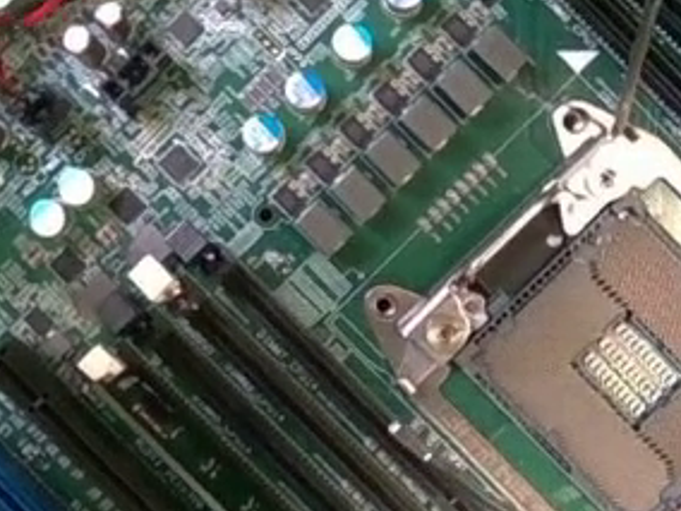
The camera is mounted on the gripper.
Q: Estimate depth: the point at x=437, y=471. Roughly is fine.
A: 8 in.
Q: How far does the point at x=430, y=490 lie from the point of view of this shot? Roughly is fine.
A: 8 in.
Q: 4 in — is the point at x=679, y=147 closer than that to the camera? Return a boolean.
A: False
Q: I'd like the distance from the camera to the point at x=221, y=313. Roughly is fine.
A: 8 in.
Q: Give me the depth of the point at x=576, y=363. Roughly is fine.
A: 8 in.
